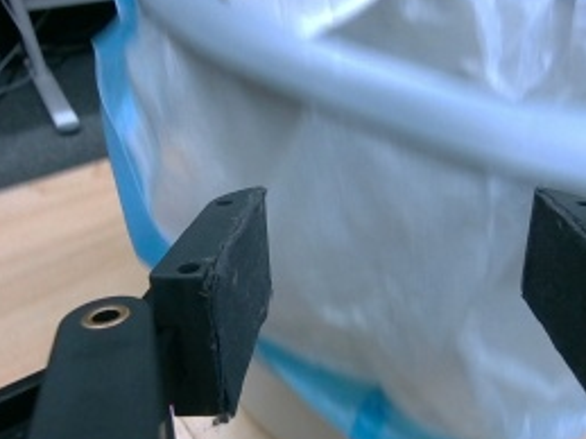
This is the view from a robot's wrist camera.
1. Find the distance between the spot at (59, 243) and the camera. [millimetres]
The depth is 421 millimetres.
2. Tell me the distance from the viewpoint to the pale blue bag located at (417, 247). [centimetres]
11.6 centimetres.
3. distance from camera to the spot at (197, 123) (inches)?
5.6 inches.
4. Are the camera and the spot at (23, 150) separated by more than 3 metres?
no
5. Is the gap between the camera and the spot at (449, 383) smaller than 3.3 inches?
no
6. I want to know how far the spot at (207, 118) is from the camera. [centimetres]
Roughly 14.0 centimetres.
